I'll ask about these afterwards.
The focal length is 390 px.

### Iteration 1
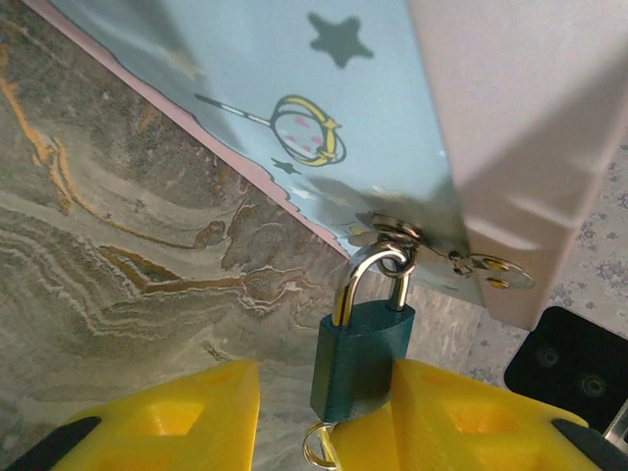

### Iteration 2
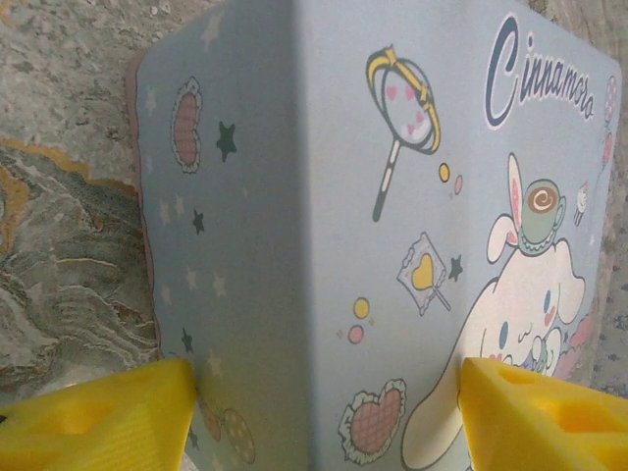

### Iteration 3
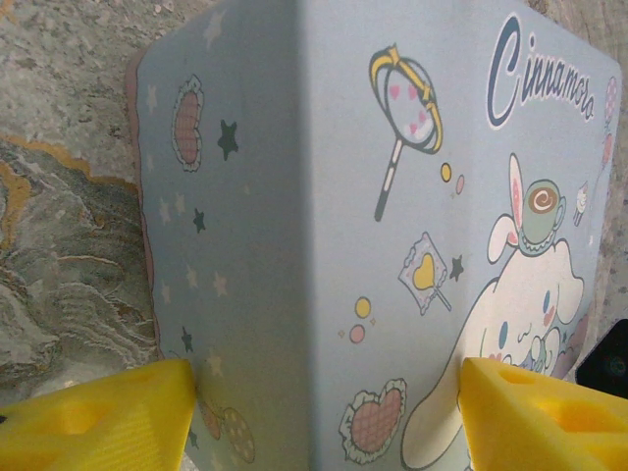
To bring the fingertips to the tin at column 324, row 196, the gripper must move 0.0 cm right, 5.3 cm up and 1.6 cm back.
